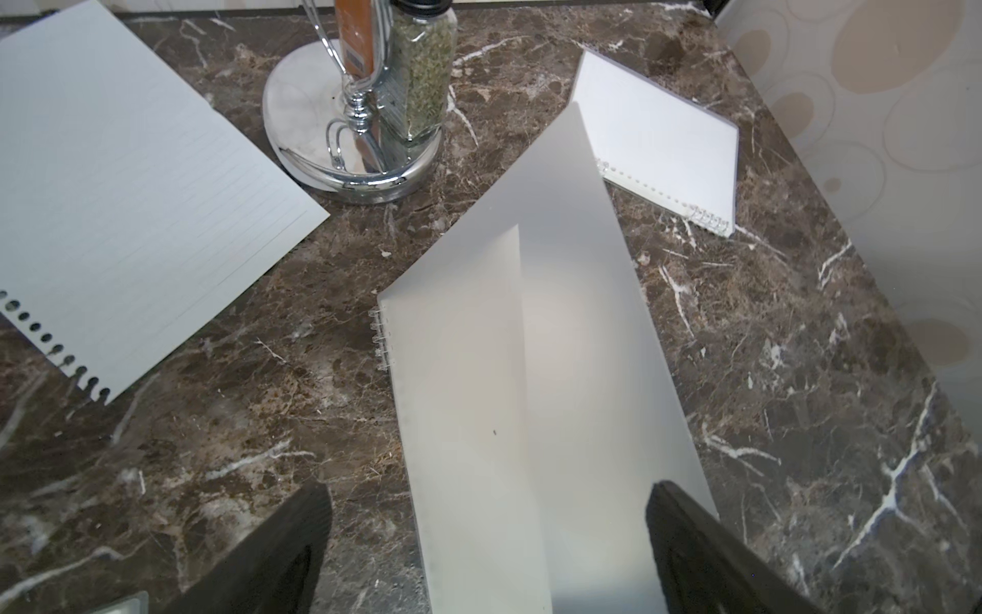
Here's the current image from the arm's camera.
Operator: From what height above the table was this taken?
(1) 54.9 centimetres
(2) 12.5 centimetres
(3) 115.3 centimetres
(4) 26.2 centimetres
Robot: 4
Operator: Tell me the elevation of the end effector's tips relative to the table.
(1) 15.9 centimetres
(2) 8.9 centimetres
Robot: 1
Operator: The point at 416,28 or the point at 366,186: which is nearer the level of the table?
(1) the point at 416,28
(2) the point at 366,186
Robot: 2
